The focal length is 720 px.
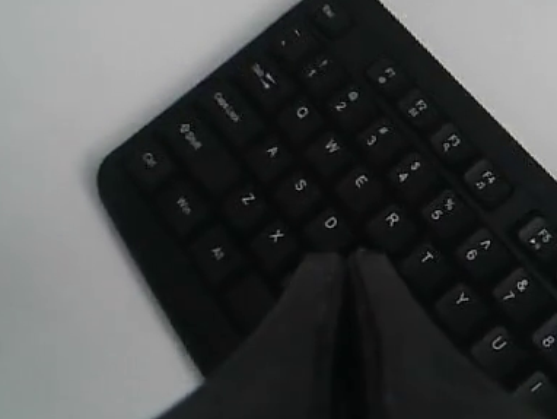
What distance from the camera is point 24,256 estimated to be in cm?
32.2

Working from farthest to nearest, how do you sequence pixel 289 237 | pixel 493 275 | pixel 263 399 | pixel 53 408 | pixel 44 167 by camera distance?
pixel 44 167
pixel 53 408
pixel 289 237
pixel 493 275
pixel 263 399

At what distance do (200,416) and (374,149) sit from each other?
8.47 inches

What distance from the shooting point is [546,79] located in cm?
29.0

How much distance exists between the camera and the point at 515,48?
0.296 metres

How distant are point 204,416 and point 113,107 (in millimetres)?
276

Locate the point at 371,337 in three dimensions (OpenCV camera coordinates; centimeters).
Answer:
(1.1, 1.5, 8.8)

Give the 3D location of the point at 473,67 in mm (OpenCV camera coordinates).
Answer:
(83, -60, 298)

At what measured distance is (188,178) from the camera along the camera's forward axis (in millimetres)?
294

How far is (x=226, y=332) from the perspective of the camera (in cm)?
27.9

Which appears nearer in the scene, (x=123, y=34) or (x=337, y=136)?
(x=337, y=136)

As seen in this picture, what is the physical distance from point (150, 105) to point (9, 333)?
0.111 metres

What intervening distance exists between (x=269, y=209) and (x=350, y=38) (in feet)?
0.259

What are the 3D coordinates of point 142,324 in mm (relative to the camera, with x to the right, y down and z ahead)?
(-55, 46, 303)

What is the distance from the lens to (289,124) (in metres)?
0.288

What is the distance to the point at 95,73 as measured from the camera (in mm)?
336

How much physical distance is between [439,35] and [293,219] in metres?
0.106

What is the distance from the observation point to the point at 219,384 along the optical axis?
0.078 metres

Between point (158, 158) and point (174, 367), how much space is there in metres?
0.083

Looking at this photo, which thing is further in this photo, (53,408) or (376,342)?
(53,408)

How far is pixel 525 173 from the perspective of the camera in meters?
0.263

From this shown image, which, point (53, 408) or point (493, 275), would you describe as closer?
point (493, 275)

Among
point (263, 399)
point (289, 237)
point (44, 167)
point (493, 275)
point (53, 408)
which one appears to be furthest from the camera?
point (44, 167)
